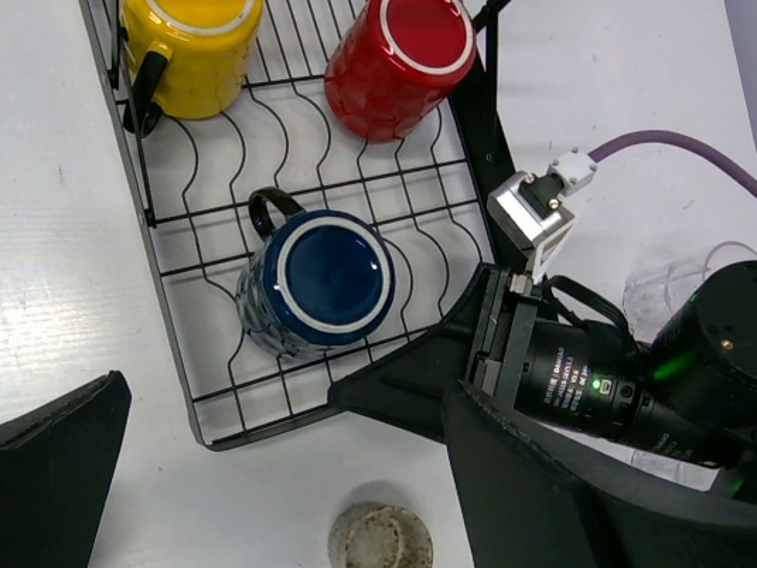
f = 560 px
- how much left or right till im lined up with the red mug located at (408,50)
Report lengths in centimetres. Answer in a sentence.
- The left/right gap between the gripper fingers and the red mug located at (408,50) measures 6.9 centimetres to the right.
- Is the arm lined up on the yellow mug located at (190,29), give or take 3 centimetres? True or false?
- false
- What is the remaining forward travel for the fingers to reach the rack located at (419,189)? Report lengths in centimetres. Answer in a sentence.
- In the pointing direction, the distance still to close between the jaws and the rack located at (419,189) is 30.9 centimetres.
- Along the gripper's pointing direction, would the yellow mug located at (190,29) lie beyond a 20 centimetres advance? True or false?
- true
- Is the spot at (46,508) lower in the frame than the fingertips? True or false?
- True.
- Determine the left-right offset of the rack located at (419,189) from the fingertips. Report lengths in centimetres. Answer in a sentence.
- The arm's lateral step to align the jaws with the rack located at (419,189) is 9.8 centimetres to the right.
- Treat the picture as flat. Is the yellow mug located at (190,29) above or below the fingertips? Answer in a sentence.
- In the picture, the yellow mug located at (190,29) is above the fingertips.
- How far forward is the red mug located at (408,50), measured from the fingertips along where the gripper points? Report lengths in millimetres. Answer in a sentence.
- Measured along the approach axis, the fingertips are short of the red mug located at (408,50) by 290 millimetres.
